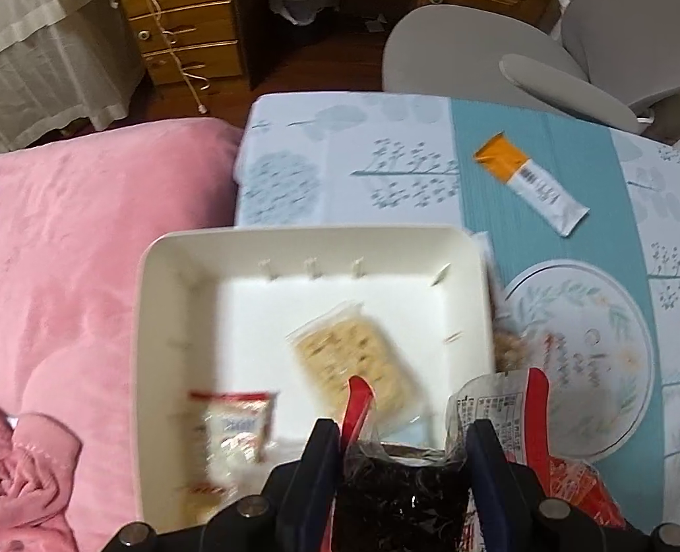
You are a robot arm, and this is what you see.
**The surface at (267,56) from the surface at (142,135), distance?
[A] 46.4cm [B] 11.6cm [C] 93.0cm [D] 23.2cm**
C

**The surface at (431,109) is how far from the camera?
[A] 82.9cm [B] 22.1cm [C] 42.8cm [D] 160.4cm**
C

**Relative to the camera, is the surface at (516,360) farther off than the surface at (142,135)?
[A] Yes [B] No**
B

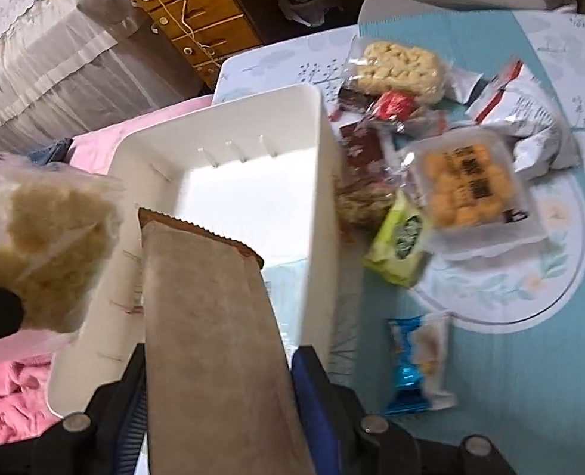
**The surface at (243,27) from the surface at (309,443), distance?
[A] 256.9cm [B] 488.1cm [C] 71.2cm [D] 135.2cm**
D

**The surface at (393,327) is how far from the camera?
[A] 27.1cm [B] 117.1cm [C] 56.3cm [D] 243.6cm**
A

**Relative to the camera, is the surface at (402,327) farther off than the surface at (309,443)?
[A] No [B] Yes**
B

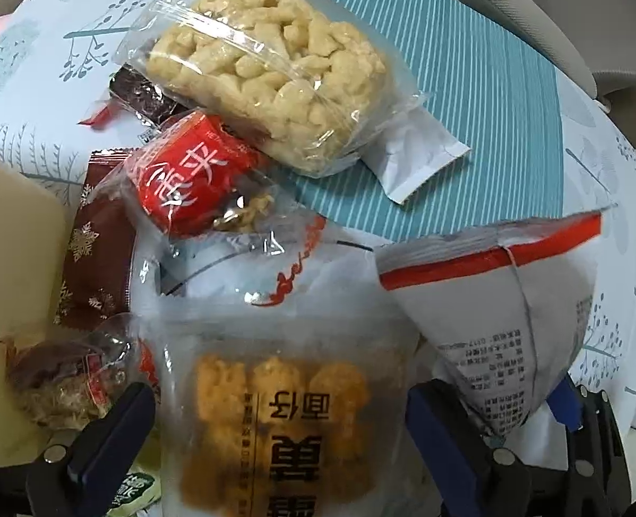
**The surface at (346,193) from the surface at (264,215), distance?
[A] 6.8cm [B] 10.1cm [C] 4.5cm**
C

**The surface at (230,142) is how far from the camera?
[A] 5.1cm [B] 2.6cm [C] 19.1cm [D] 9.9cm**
D

